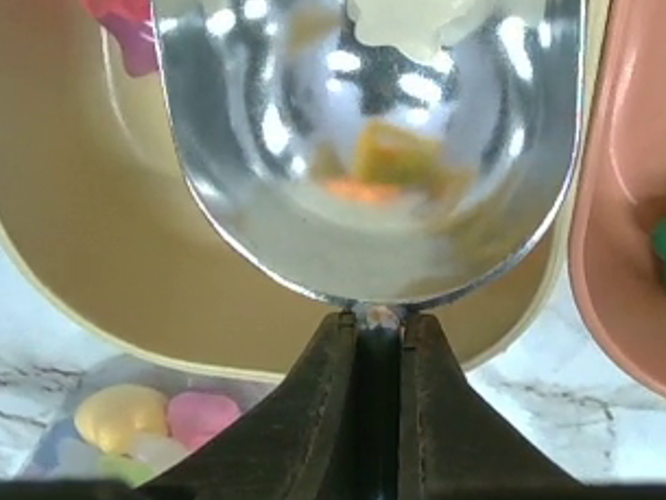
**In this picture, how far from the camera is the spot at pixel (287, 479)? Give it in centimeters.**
8.1 centimeters

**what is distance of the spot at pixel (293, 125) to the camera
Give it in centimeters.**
13.4 centimeters

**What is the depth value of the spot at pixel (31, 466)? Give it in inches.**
9.0 inches

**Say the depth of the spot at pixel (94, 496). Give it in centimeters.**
3.5 centimeters

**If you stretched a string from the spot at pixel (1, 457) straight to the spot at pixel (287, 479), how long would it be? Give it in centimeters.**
21.8 centimeters

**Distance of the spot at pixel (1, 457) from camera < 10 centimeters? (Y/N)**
N

